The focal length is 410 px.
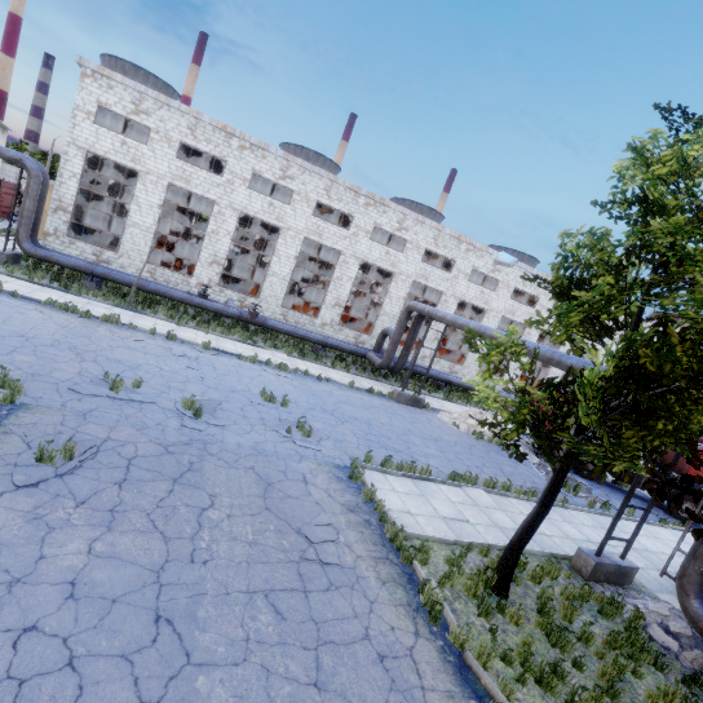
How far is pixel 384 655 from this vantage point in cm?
635

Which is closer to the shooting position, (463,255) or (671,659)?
(671,659)

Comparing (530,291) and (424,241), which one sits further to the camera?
(530,291)

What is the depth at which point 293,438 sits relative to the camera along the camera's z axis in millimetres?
12813

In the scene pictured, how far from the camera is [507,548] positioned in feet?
29.4

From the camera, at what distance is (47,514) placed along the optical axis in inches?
253

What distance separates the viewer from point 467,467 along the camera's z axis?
16314 mm

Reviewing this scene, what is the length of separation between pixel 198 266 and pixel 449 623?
24.9m

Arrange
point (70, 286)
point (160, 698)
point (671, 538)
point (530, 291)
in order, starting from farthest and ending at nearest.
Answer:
point (530, 291) → point (70, 286) → point (671, 538) → point (160, 698)

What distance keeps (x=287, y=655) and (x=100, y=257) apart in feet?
85.3

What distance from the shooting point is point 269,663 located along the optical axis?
552 cm

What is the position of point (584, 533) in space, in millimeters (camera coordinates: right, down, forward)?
(7846, 6117, 14247)

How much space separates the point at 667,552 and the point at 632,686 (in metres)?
9.92

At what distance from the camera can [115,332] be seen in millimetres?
16142

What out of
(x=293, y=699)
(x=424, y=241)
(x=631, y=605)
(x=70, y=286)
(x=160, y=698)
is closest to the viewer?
(x=160, y=698)

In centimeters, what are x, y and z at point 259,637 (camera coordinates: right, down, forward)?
(-132, 405, 582)

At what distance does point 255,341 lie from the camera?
23.3 m

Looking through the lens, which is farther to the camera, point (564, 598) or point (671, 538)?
point (671, 538)

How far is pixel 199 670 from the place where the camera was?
5083 millimetres

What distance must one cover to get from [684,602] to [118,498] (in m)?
11.9

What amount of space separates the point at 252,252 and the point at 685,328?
141 feet

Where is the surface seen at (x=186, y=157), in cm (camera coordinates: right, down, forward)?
(-1513, -1784, 3735)

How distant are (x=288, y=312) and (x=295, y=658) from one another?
25.0 metres
